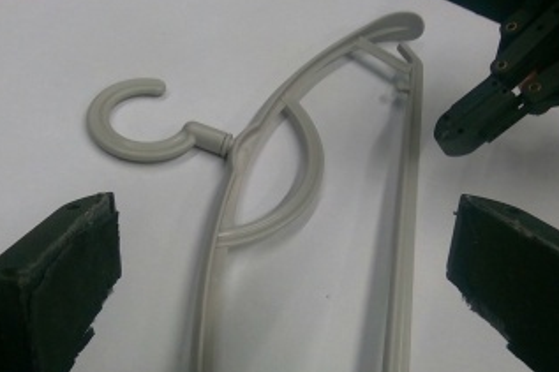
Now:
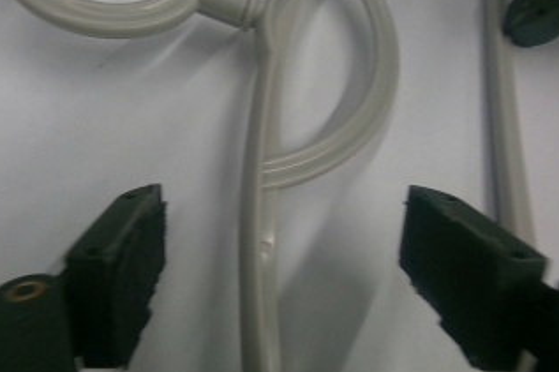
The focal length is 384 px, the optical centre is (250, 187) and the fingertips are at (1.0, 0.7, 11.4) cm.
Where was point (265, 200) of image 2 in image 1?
[216, 253]
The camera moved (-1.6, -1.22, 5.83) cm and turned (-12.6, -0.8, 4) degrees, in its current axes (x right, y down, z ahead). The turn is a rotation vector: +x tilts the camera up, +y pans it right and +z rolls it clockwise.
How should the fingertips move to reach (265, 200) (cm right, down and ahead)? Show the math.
In image 1: (216, 253)
Lens distortion: small
Without the rotation = (216, 253) rotated by (12.6, 0.8, -4) degrees = (224, 170)
Disparity in x = 224 - 265 = -41 px
Pixels from centre = 224 - 250 = -26 px
Depth = (focal length * move right - pixels from centre * move ahead) / disparity = (384 * (-1.6) - (-26) * 5.83) / (-41) = (-614.4 - (-151.58)) / (-41) = -462.82 / (-41) = 11.3 cm
Right of the camera = (x - centre x) * depth / focal length = (265 - 250) * 11.3 / 384 = 0.4 cm
Down from the camera = (y - centre y) * depth / focal length = (200 - 187) * 11.3 / 384 = 0.4 cm
Offset = (right, down, depth) - fingertips = (0.4, 0.4, 11.3) - (1.0, 0.7, 11.4) = (-0.6, -0.3, -0.1) cm
Would closing now pinch that exact spot? yes
